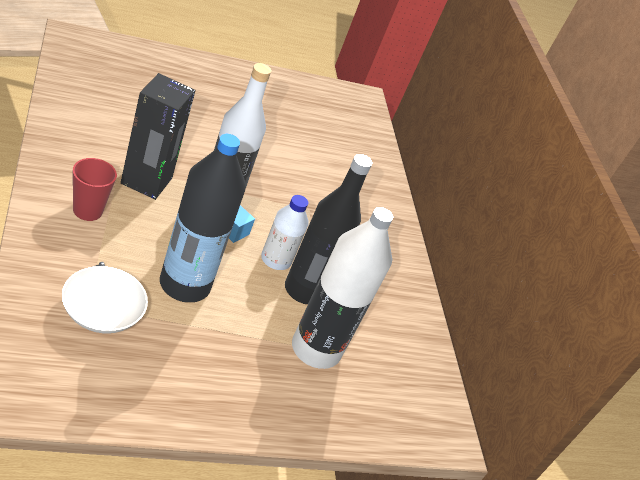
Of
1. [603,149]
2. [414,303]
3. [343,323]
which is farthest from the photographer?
[603,149]

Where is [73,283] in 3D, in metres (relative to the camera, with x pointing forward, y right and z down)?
(1.340, -0.382, 0.067)

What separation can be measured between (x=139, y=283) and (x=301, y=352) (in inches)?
11.09

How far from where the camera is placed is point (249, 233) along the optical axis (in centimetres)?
157.8

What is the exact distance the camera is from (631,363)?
3.865 ft

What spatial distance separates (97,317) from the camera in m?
1.34

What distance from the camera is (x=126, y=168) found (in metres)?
1.54

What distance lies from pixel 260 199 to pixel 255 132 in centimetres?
21.0

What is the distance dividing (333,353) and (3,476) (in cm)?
97.0

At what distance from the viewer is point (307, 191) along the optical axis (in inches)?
67.86

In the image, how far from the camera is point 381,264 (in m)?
1.26

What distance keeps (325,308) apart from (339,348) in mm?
92

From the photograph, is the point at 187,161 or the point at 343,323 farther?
the point at 187,161

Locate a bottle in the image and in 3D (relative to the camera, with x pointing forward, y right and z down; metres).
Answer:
[204,223], at (1.299, -0.174, -0.025)

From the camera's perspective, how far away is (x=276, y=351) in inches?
55.42

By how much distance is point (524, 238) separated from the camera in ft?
4.88

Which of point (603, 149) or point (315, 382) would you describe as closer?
point (315, 382)

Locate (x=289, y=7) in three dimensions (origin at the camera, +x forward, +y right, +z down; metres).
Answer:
(3.850, -0.136, -1.035)
